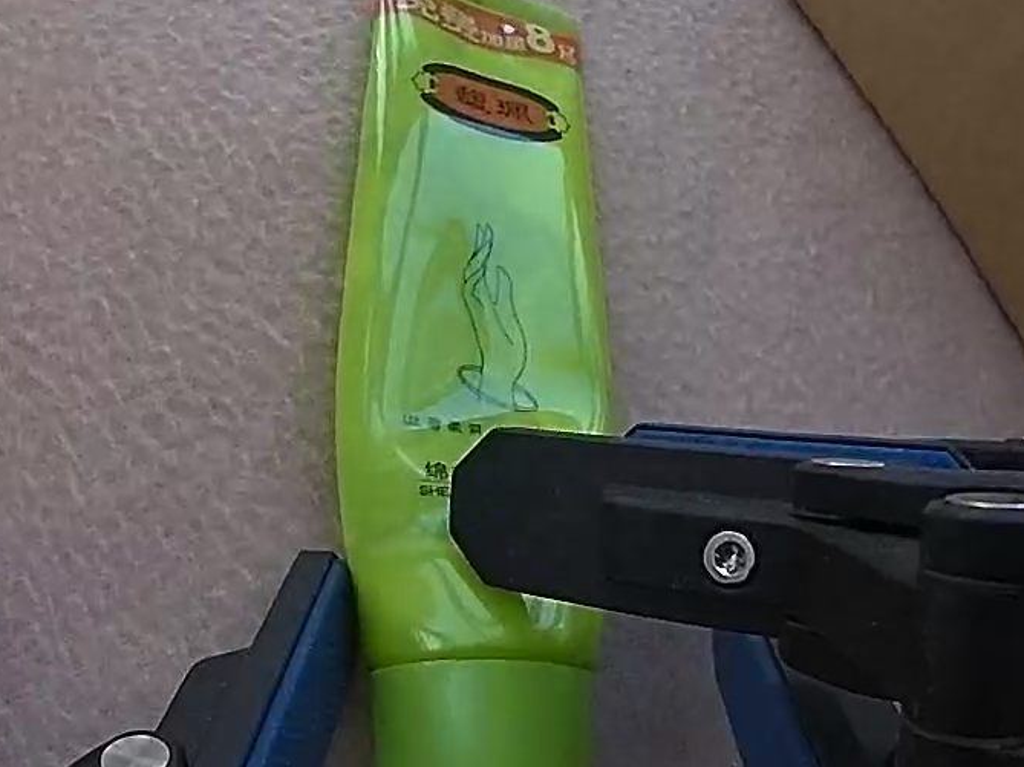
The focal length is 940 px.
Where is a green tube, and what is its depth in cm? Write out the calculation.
Position in the image: (473, 303)
Edges: (337, 387), (609, 387)
Span in the image = 609 − 337 = 272 px
Real span ≈ 4.1 cm
Depth = focal length × real span / span in the image = 940 × 4.1 / 272 = 14.2 cm
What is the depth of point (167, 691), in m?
0.11
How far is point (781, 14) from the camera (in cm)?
22.7
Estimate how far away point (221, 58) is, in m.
0.16
